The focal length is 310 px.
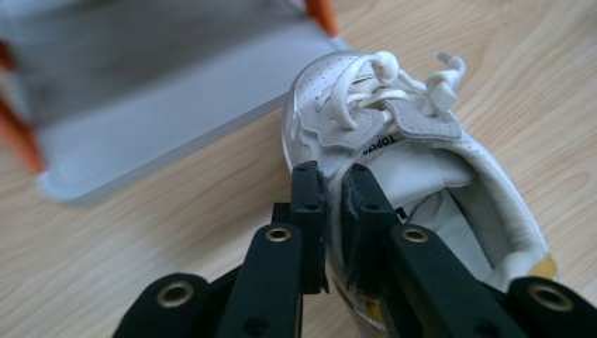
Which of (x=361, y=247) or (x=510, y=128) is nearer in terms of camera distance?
(x=361, y=247)

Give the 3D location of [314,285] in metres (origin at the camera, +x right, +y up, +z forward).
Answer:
(0.004, -0.029, 0.076)

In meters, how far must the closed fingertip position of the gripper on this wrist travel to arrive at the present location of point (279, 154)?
0.107

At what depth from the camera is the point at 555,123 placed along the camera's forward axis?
229 millimetres

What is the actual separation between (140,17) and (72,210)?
0.182 meters

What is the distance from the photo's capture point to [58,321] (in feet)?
0.546

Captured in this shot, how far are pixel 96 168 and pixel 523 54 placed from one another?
350 mm

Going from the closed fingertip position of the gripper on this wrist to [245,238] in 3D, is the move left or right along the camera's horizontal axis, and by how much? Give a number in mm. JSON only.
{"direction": "left", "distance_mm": 42}

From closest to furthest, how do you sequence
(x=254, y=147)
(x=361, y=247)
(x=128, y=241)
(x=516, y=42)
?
(x=361, y=247) < (x=128, y=241) < (x=254, y=147) < (x=516, y=42)

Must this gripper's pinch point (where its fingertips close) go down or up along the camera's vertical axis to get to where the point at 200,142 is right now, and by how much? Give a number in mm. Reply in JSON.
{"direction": "up", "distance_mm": 26}

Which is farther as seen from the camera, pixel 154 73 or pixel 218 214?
pixel 154 73

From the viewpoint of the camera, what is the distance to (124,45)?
25.8cm

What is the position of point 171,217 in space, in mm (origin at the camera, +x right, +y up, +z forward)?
(-81, -31, 194)

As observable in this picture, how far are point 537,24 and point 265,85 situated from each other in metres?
0.262

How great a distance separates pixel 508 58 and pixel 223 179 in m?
0.260

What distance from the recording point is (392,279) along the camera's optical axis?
73 millimetres

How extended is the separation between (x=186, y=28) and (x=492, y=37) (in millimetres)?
274

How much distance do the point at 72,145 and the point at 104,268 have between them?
0.299 feet

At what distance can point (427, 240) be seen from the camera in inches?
2.68

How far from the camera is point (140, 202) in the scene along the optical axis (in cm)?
19.9

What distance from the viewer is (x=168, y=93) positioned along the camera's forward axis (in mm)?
234

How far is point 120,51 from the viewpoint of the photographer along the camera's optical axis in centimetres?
25.5

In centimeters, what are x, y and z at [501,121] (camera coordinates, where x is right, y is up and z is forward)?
(15.4, 3.6, 23.0)

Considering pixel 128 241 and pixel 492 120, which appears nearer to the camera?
pixel 128 241

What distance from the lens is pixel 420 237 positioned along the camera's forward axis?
0.071m

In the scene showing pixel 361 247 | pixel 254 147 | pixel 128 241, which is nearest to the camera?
pixel 361 247

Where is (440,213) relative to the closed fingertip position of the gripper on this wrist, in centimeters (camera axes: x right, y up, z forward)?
(5.4, -1.2, 2.4)
